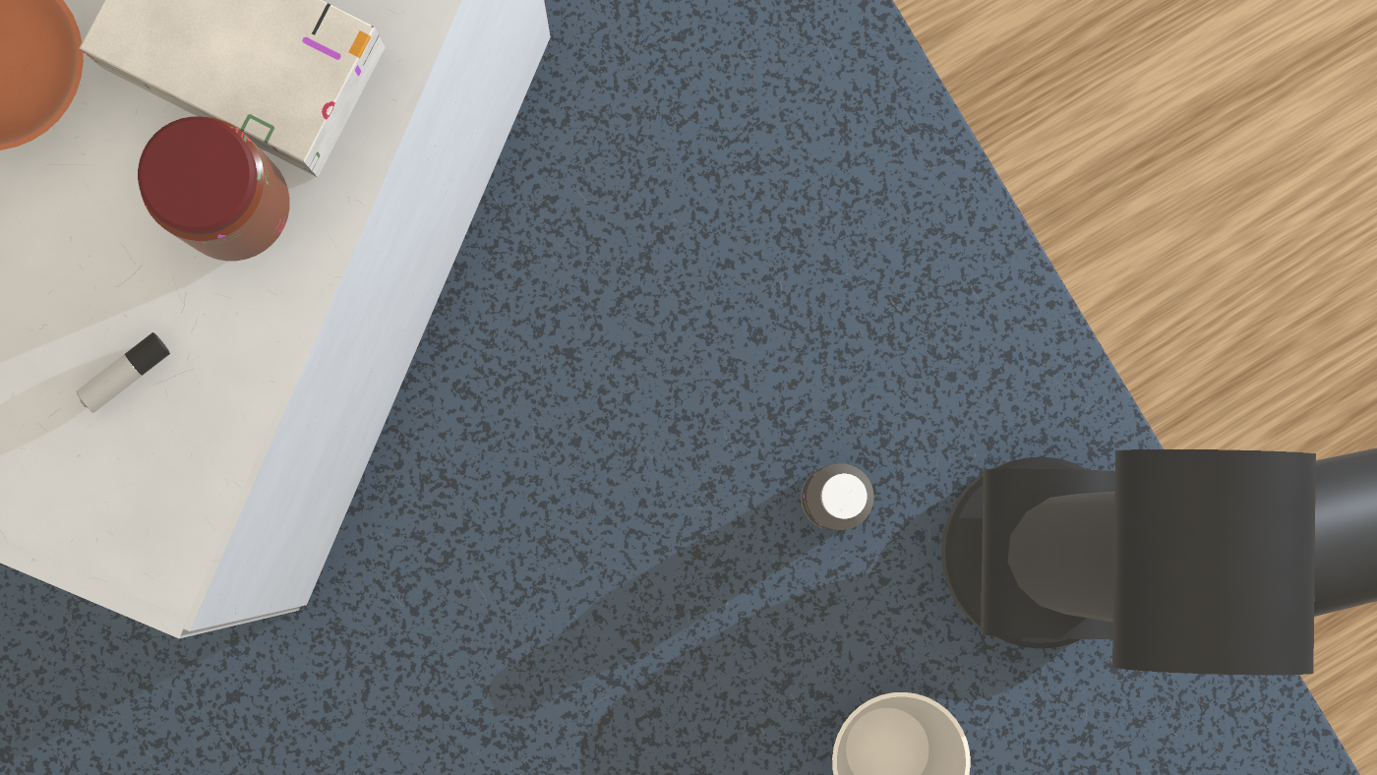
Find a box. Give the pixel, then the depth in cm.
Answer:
(245,65), 143.7 cm

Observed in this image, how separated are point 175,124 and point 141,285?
150 mm

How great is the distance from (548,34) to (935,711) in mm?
542

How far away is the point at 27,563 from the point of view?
148.4 centimetres

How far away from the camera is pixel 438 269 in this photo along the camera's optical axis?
1947mm

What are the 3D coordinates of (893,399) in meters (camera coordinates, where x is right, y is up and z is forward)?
(0.145, -0.009, 2.029)

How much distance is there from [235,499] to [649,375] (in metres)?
0.581

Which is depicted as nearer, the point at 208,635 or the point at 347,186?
the point at 347,186

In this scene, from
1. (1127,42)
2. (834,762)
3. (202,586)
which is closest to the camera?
(202,586)

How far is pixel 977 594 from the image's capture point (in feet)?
6.524

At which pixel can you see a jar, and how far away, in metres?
[213,188], 1.366 metres

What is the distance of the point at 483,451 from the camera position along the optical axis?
2.022 metres

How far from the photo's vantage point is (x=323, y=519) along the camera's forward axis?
188.9 centimetres

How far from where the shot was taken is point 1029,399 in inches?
79.96

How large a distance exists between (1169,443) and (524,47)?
100.4 centimetres

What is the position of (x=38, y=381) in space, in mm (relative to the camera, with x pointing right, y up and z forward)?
(-336, 3, 1489)

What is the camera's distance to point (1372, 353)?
2.695 meters

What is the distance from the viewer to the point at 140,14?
143.8 cm

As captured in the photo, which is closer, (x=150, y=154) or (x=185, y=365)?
(x=150, y=154)
